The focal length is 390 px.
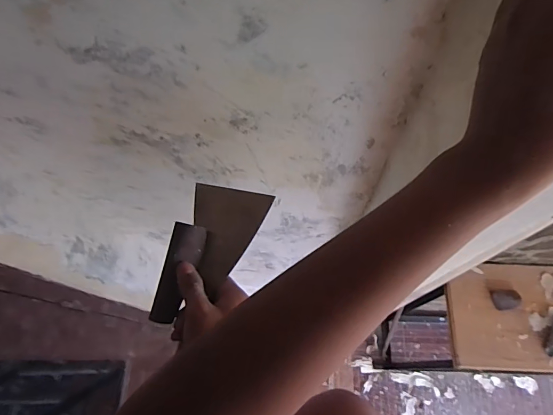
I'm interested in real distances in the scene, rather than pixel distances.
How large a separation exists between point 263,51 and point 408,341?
220.1 centimetres

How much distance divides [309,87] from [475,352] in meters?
0.99

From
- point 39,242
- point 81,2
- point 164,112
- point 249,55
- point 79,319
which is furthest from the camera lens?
point 79,319

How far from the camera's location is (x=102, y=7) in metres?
0.40

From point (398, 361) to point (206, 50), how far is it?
222.6 cm

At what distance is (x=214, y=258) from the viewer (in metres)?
0.40

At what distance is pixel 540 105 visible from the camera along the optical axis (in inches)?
7.36

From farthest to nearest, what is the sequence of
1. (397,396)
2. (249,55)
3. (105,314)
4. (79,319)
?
(397,396) → (105,314) → (79,319) → (249,55)

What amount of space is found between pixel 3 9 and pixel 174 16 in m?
0.18

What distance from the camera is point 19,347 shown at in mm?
707

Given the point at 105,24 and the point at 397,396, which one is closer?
the point at 105,24

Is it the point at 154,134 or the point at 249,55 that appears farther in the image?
the point at 154,134

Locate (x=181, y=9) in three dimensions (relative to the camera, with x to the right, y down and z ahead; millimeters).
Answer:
(-98, -202, 399)

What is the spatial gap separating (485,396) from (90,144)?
239.1cm

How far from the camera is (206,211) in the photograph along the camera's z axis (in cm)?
42.3

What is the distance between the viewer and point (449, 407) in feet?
7.01

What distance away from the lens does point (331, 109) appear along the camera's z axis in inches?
21.56

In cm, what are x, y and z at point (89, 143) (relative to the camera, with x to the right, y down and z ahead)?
(-32.0, -10.9, 66.9)

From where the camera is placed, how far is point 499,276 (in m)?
1.19

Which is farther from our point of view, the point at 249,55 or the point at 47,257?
the point at 47,257

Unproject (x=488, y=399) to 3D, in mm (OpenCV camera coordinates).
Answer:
(1173, 1059, 2156)

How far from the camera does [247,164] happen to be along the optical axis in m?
0.71

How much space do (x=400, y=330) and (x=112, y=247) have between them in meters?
1.78
